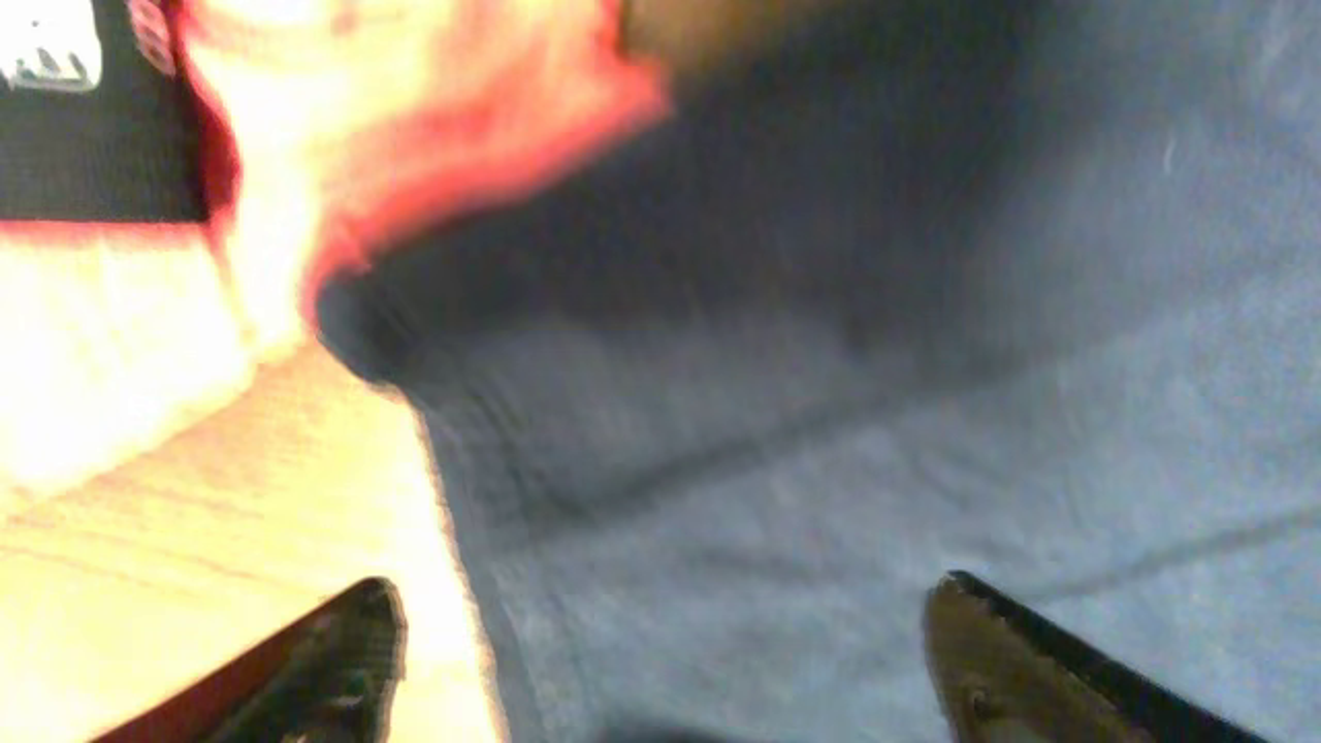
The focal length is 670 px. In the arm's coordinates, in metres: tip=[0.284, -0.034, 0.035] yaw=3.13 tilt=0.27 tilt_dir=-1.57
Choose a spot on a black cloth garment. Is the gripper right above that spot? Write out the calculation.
Black cloth garment: pixel (888, 339)
Going straight down, the gripper lands at: (662, 491)
Offset right in the image ~ 0.045 m
Offset up in the image ~ 0.034 m
Image right, in the arm's axes = (cos(yaw), sin(yaw)) = (cos(3.13), sin(3.13)) = (-1.000, 0.012)
Image up, in the arm's axes = (-sin(yaw), cos(yaw)) = (-0.012, -1.000)
Move = offset right * image right + offset up * image up = 0.045 * (-1.000, 0.012) + 0.034 * (-0.012, -1.000) = (-0.045, -0.033) m
Goal = tip + move = (0.284, -0.034) + (-0.045, -0.033) = (0.239, -0.067) m
Distance to move = sqrt((-0.045)**2 + (-0.033)**2) = 0.056 m
Lined up (within 0.02 m)? 0.056 >= 0.02, so no
